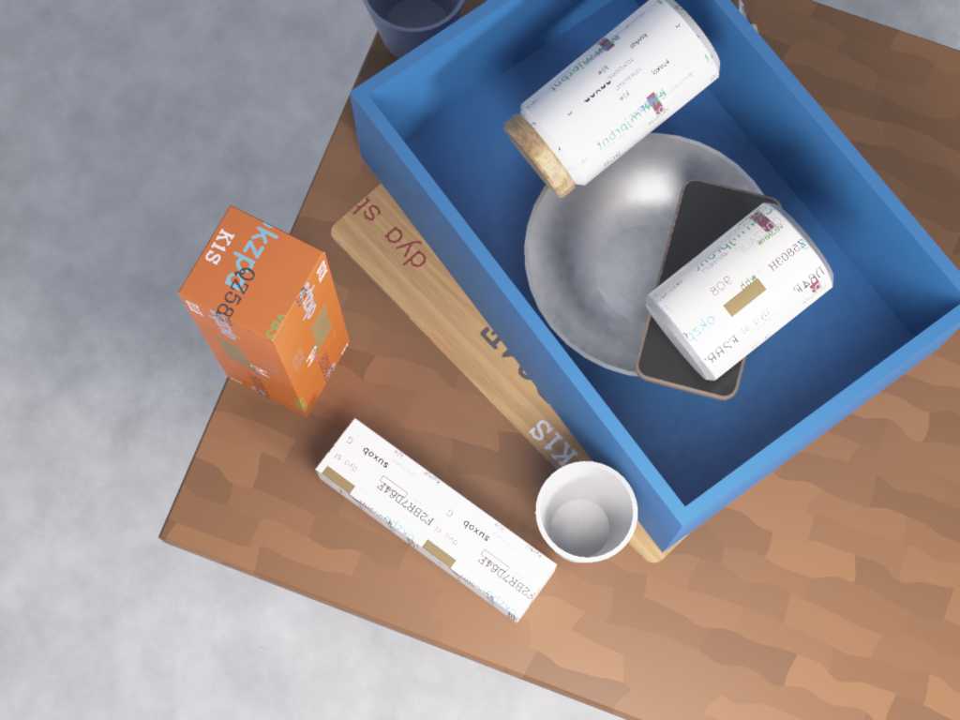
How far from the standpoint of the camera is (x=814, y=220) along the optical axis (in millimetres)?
1241

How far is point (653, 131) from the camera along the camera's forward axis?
1.260 metres

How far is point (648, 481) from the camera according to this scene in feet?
3.509

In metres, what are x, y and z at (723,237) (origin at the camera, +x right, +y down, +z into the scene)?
(0.165, -0.083, 1.104)

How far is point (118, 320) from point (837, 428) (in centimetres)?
96.0

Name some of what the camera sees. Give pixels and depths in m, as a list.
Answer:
- box (267, 309): 1.007 m
- cup (586, 512): 1.181 m

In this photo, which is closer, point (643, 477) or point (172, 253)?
point (643, 477)

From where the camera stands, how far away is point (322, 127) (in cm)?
193.6

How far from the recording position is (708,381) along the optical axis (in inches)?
45.07

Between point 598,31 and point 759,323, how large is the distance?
32.0cm

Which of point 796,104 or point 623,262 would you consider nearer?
point 796,104

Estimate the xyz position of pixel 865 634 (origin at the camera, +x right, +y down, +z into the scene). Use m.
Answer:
(0.276, 0.196, 1.164)

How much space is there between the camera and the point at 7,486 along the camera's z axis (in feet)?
5.978

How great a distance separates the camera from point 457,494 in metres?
1.150

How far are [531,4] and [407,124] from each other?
131 mm

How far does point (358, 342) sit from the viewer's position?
1.219 metres

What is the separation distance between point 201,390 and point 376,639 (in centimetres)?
34.7

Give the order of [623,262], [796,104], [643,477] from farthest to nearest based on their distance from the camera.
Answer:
[623,262], [796,104], [643,477]
